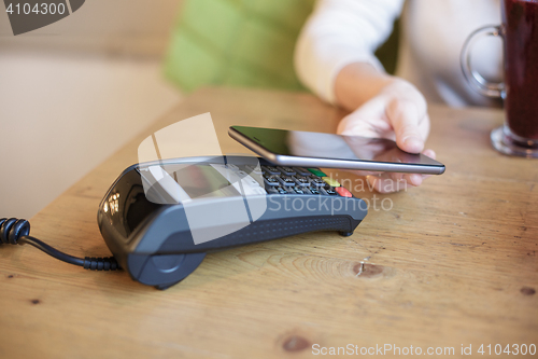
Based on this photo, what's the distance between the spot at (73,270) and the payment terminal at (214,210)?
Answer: Around 9.9 cm
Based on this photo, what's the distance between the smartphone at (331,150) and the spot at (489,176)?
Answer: Around 17.1 cm
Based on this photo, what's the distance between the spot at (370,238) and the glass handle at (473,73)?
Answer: Around 25.4 cm
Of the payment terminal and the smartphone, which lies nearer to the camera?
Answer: The payment terminal
